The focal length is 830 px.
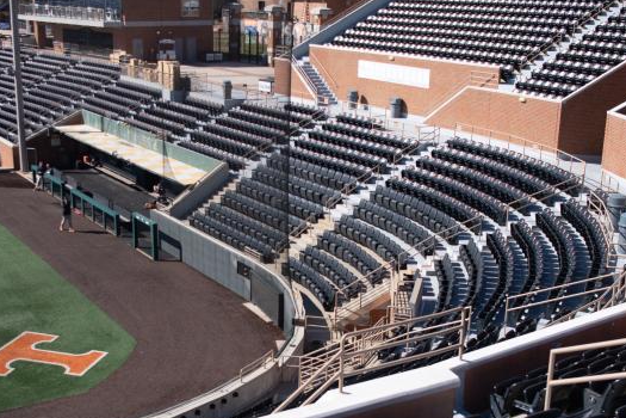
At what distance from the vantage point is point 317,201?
26.5 metres

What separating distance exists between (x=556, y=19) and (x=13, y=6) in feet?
77.5

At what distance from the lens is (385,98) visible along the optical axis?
36.5 meters

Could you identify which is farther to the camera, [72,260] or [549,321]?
[72,260]

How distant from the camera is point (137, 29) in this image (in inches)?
1889

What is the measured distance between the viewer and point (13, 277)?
23.7 m

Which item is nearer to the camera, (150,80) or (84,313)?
(84,313)

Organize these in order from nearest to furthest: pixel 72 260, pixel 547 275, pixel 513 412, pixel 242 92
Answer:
pixel 513 412 → pixel 547 275 → pixel 72 260 → pixel 242 92

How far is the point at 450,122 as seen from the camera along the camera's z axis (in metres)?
31.7

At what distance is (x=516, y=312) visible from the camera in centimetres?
1489

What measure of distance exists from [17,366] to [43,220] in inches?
526

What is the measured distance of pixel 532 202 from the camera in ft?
70.9

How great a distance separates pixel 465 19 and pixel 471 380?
3062cm

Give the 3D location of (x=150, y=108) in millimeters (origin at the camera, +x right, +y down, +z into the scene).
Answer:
(-7486, -4624, 38522)

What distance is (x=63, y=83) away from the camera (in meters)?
45.9

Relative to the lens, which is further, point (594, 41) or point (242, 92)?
point (242, 92)

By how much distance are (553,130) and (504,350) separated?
19194 mm

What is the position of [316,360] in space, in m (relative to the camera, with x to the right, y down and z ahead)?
(0.07, 2.90, 15.81)

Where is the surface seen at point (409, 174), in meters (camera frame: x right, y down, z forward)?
(2.98, -1.03, 26.02)

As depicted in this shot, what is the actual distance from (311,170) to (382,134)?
322cm

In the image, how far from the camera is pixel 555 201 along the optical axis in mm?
22019

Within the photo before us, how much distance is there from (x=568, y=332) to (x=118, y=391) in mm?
10033

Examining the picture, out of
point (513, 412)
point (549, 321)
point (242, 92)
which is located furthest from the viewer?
point (242, 92)
